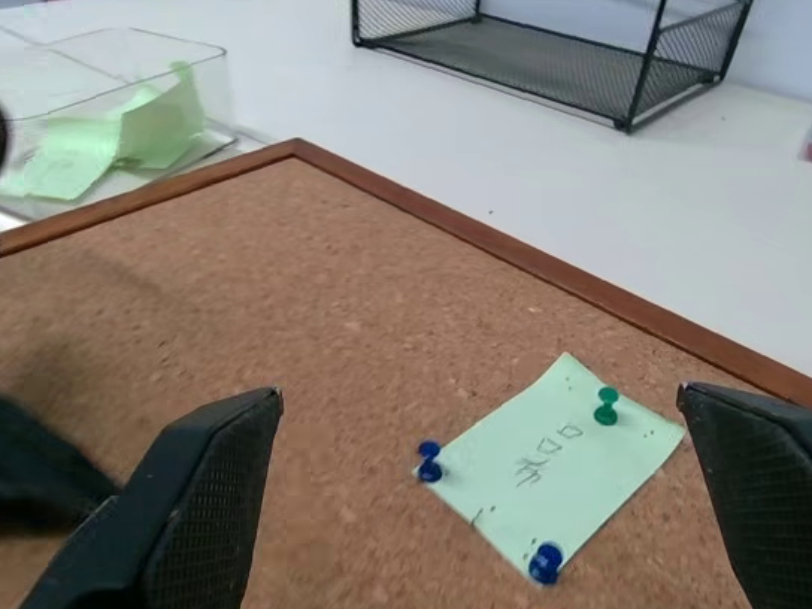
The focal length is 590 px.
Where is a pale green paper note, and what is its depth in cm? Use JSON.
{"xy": [556, 461], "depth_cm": 18.6}
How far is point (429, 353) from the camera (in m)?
0.222
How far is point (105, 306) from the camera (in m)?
0.234
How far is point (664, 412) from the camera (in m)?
0.206
